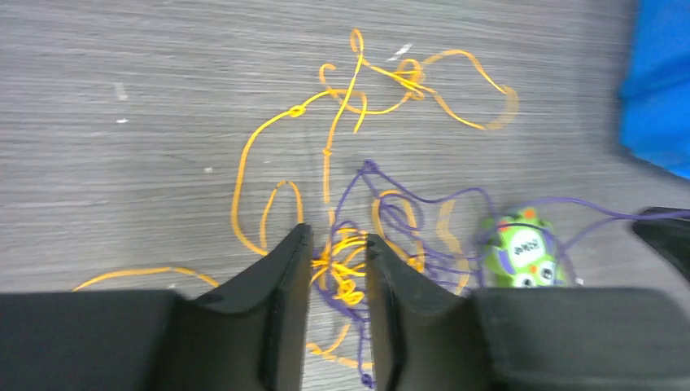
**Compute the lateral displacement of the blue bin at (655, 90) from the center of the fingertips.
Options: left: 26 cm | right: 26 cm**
right: 26 cm

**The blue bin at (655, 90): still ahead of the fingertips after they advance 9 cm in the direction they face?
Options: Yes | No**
Yes

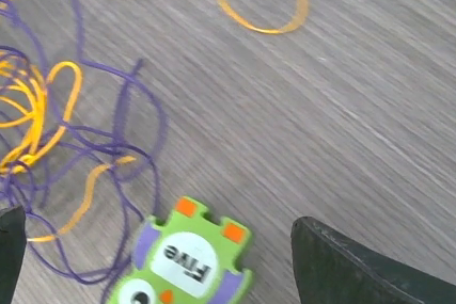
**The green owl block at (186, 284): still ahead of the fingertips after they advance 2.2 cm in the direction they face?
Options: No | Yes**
No

